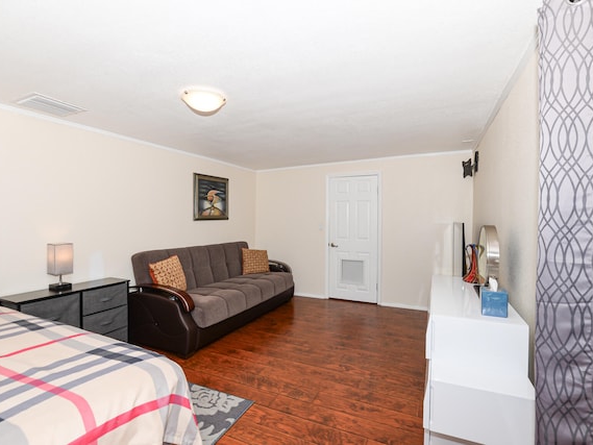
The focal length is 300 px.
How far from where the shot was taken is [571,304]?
3.85 ft

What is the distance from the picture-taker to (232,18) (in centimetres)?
144

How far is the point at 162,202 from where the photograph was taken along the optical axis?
399 cm

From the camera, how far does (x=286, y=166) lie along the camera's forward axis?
5360 millimetres

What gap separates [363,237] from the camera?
4.88 meters

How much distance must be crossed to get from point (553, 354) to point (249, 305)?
306cm

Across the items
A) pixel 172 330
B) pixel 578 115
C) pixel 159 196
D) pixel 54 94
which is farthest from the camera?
pixel 159 196

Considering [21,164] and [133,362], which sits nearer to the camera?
[133,362]

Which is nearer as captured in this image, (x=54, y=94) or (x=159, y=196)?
(x=54, y=94)

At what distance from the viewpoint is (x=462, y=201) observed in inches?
166

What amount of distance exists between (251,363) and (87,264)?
2026 mm

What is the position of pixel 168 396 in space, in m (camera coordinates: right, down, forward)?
(-0.54, 0.74, 1.28)

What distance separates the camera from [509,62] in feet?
5.84

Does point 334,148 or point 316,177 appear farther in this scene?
point 316,177

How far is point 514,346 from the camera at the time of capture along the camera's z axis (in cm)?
149

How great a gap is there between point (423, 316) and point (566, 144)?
3499 mm

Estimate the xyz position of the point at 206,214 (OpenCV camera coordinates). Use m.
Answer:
(-1.38, -0.13, 4.65)

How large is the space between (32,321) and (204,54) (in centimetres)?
186

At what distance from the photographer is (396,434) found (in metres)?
1.89

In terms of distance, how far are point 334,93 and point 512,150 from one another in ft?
4.29

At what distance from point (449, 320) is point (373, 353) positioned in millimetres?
1620

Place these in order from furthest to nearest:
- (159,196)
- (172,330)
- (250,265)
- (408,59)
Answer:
(250,265) > (159,196) > (172,330) > (408,59)

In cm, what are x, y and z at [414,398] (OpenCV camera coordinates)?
(90, 134, 226)
